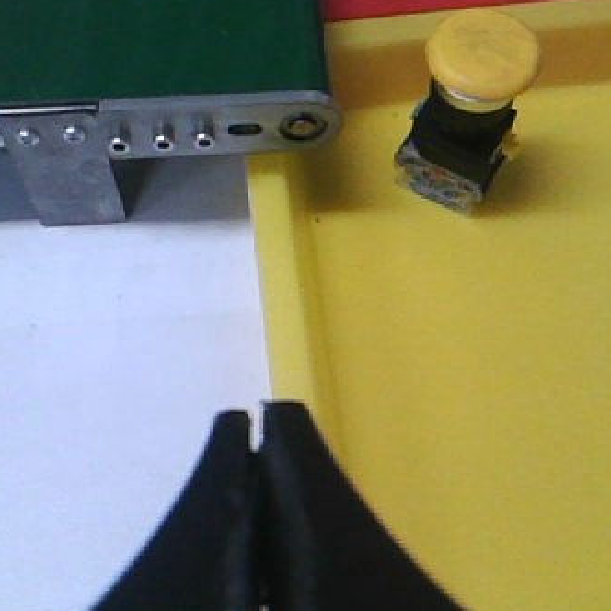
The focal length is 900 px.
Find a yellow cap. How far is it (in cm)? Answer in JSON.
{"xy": [483, 54], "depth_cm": 29.5}
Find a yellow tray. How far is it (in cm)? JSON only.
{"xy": [580, 385], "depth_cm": 31.6}
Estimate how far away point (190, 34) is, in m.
0.313
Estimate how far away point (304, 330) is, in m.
0.299
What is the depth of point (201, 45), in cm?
31.1
